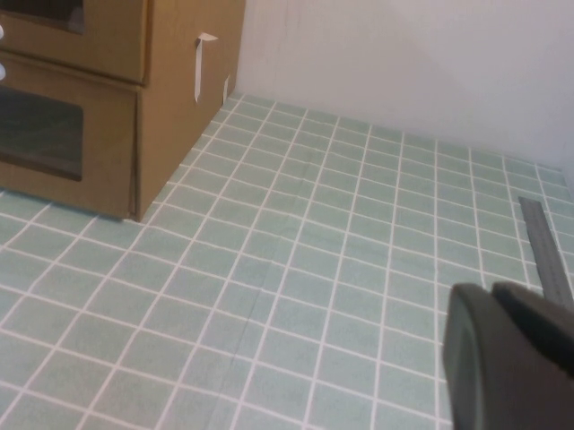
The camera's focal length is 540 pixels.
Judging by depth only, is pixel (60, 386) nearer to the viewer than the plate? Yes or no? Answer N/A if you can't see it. N/A
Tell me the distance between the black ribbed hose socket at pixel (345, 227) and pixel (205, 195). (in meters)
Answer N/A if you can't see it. N/A
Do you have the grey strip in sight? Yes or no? Yes.
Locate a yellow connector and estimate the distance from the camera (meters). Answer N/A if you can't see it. N/A
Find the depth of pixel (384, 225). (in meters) 0.596m.
